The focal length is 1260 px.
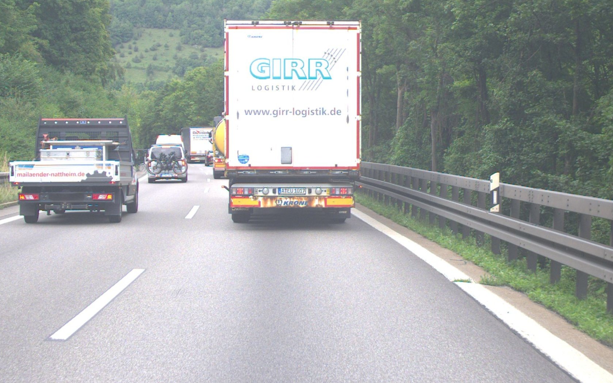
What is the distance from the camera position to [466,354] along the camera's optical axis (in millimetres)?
9752

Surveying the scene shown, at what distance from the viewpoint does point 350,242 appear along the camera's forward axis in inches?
813

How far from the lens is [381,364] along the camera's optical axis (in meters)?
9.12

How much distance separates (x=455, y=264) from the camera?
1700 cm

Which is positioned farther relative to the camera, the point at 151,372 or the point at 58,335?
the point at 58,335

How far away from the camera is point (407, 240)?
2119 centimetres

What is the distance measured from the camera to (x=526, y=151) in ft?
118

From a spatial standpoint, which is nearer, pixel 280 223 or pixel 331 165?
pixel 331 165

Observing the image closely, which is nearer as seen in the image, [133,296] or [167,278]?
[133,296]

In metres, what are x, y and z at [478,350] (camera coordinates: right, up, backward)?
(1.35, -1.24, -9.90)

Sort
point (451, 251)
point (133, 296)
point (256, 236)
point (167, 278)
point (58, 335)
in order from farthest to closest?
point (256, 236) → point (451, 251) → point (167, 278) → point (133, 296) → point (58, 335)

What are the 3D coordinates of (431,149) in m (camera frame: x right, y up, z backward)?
(5.58, 1.87, -56.02)

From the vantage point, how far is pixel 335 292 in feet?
44.6

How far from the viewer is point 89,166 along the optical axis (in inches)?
951

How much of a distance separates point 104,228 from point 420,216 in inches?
260

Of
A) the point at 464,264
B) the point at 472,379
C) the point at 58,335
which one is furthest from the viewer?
the point at 464,264

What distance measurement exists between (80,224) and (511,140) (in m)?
16.2

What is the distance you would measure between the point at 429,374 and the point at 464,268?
785 centimetres

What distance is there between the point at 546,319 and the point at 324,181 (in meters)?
14.6

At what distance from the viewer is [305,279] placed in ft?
48.8

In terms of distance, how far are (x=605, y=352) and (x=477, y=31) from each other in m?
32.9

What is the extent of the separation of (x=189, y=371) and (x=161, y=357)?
628 mm

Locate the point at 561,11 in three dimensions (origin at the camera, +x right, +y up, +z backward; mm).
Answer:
(6968, 4896, -34301)
